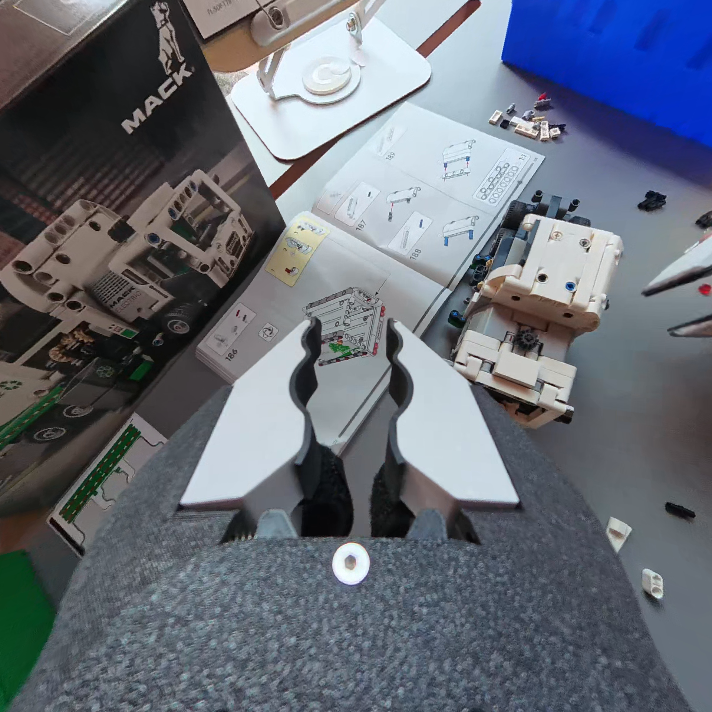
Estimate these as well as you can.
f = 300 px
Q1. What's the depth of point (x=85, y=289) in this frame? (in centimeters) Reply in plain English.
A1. It's 19.7 centimeters away.

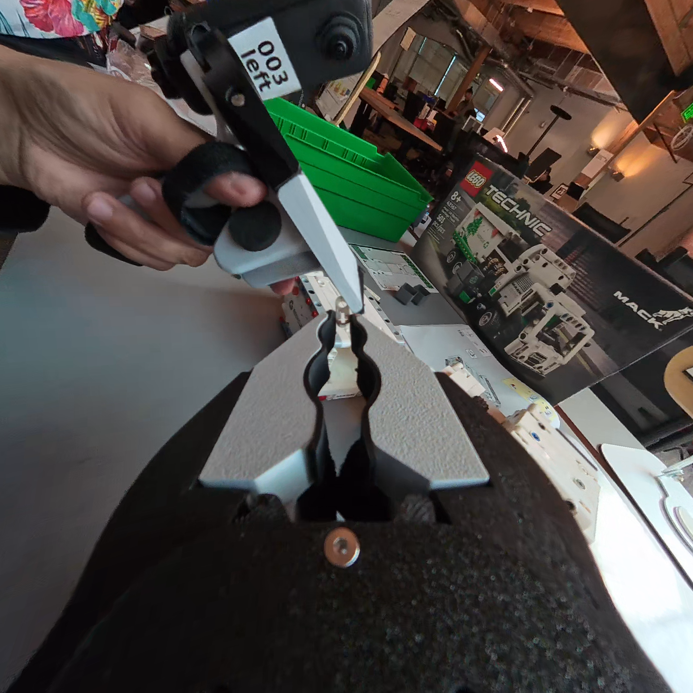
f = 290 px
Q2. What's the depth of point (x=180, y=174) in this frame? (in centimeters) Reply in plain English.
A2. It's 13.0 centimeters away.

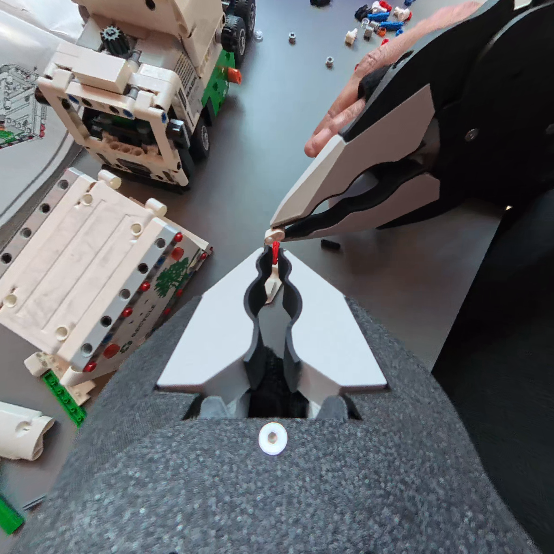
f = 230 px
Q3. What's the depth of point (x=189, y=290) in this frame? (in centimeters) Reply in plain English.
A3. It's 18.4 centimeters away.

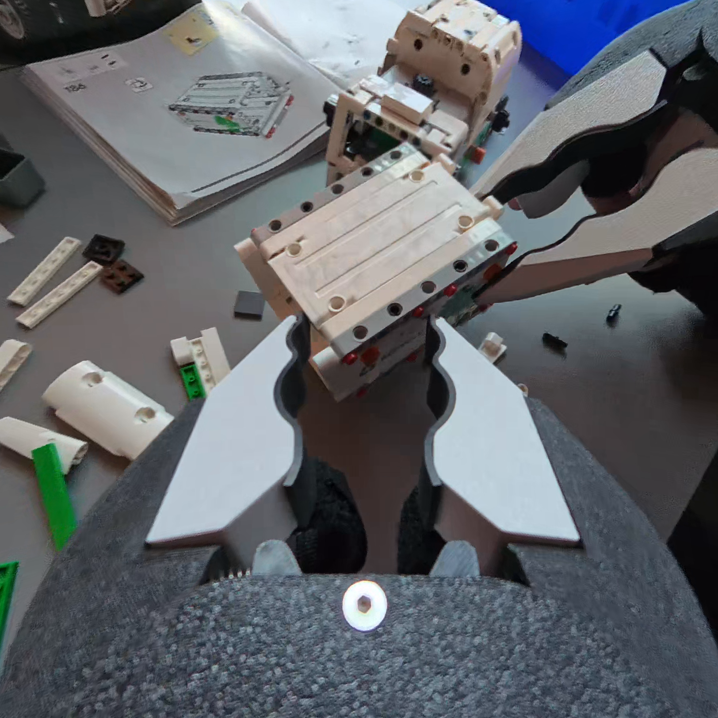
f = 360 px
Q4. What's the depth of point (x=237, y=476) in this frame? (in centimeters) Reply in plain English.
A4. It's 7.3 centimeters away.

